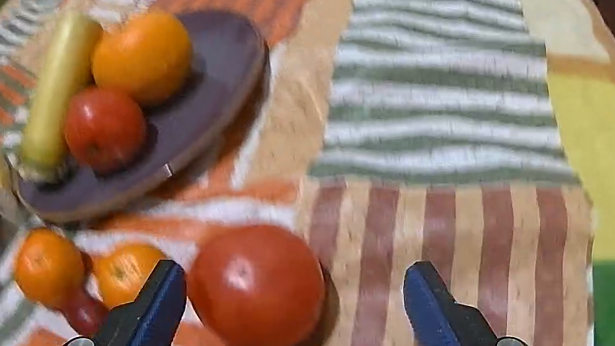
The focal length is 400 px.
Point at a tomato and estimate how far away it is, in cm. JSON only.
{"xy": [255, 283], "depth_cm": 12.2}
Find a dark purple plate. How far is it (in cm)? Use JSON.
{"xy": [230, 51], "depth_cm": 24.6}
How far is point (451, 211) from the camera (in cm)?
14.7
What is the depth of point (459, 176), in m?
0.164
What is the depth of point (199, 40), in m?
0.268
